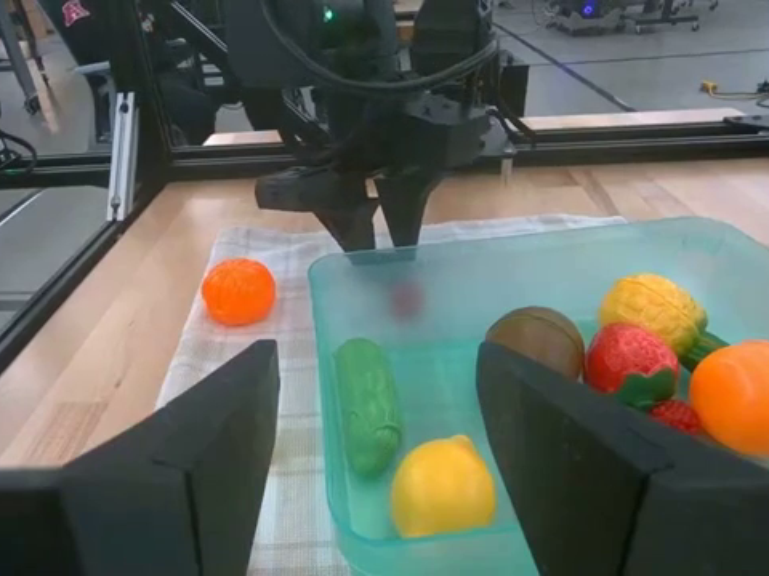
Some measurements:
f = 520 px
The orange at 237,288 should sit in the middle of the final image. Adding canvas is not allowed, only trimming: which side, right or left?
A) right
B) left
-> A)
In a mirror-image copy of this picture, where would the lemon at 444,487 be relative to the orange at 237,288: right or left?
A) left
B) right
-> A)
Applying a synthetic depth-of-field filter focused right near the lens, which would lose less detail, the orange at 237,288 or the lemon?
A) the lemon
B) the orange
-> A)
